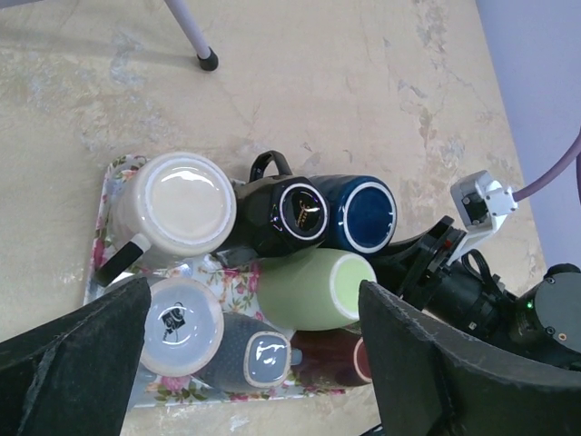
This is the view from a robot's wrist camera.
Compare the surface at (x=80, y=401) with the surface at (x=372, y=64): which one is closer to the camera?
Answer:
The surface at (x=80, y=401)
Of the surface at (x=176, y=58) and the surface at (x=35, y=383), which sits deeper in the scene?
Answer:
The surface at (x=176, y=58)
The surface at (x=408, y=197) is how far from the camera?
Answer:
Approx. 580 millimetres
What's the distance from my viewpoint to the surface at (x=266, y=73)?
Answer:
Approx. 475 millimetres
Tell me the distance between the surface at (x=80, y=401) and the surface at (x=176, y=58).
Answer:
Approx. 388 millimetres
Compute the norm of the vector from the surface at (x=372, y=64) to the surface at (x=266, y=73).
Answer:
Approx. 204 millimetres
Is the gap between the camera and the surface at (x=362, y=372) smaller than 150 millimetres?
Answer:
No
